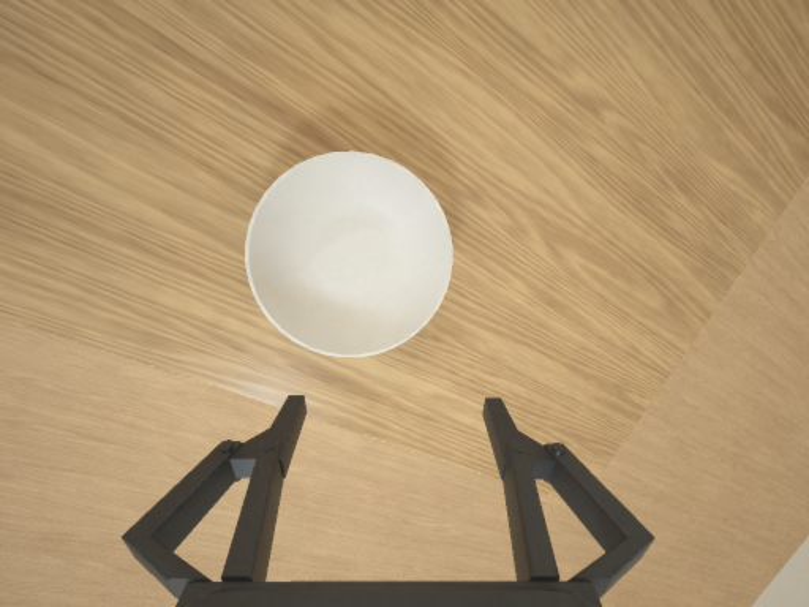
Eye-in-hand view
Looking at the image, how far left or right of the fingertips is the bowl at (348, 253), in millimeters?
Left by 51 millimeters.
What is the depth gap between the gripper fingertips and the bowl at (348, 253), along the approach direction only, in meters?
About 0.213 meters.
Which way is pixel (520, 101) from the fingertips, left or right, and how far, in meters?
Right by 0.128 meters.
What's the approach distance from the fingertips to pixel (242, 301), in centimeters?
About 18.3 centimeters.
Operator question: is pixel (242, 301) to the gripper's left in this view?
Yes.
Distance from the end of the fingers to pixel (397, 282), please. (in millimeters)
About 218 millimeters.
